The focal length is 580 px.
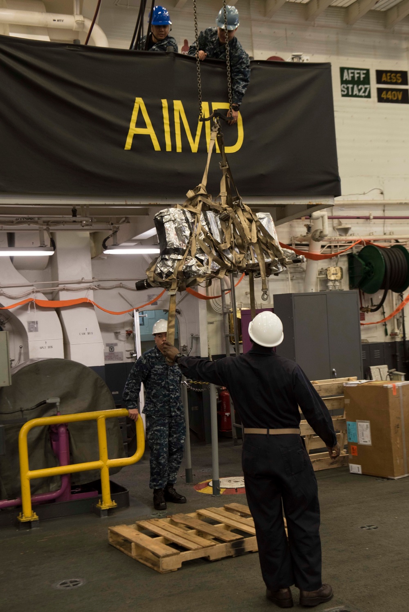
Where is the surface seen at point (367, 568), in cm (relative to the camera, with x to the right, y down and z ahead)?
(132, 213, 469)

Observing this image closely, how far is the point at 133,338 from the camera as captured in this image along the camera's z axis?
1185cm

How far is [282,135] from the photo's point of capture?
260 inches

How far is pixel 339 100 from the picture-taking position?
43.9 feet

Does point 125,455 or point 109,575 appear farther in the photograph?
point 125,455

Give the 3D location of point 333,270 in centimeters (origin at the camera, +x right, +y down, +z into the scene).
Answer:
(282, -77, 1268)

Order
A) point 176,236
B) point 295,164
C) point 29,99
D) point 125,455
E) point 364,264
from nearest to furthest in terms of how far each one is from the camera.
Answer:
point 176,236, point 29,99, point 295,164, point 125,455, point 364,264

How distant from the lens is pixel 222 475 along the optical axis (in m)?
8.40

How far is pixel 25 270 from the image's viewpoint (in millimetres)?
11031

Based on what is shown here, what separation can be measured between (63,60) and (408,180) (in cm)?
1050

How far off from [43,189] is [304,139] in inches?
119

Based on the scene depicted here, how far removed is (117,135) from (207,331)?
669cm

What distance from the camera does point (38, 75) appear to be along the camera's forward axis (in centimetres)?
564

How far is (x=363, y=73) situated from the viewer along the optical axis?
13.7 metres

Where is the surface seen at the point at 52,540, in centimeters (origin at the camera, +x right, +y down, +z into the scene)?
(-156, 241, 593)

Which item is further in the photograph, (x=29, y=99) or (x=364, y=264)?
(x=364, y=264)

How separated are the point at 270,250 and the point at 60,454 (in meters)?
3.68

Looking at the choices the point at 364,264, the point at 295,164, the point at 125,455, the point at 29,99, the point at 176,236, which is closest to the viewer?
the point at 176,236

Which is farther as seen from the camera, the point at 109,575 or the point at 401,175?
the point at 401,175

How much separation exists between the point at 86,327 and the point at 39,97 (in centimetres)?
568

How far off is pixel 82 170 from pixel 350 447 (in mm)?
5124

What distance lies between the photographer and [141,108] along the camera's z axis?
19.9 ft

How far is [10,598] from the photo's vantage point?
4551 mm
